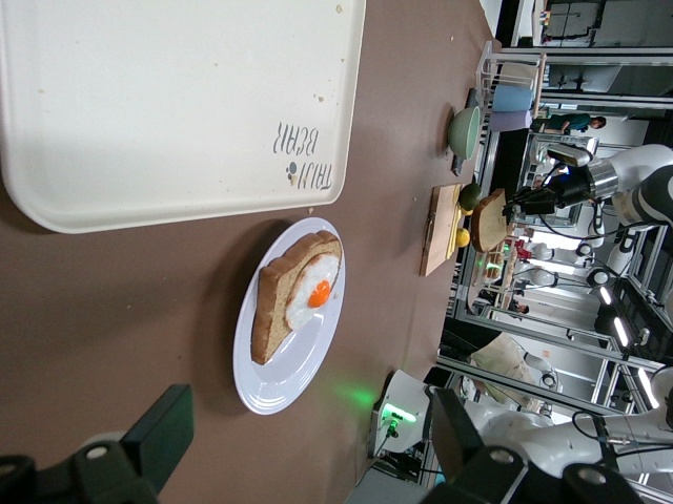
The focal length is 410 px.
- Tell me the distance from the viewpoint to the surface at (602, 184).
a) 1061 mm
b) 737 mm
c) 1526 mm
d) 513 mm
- b
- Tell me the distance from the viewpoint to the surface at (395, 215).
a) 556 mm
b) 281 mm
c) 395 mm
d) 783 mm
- d
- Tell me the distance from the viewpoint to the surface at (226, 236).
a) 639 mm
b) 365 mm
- b
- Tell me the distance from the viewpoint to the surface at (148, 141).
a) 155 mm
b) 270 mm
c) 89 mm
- b
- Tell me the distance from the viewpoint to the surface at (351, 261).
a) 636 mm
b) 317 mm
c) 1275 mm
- a
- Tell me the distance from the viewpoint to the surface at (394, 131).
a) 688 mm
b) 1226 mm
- a
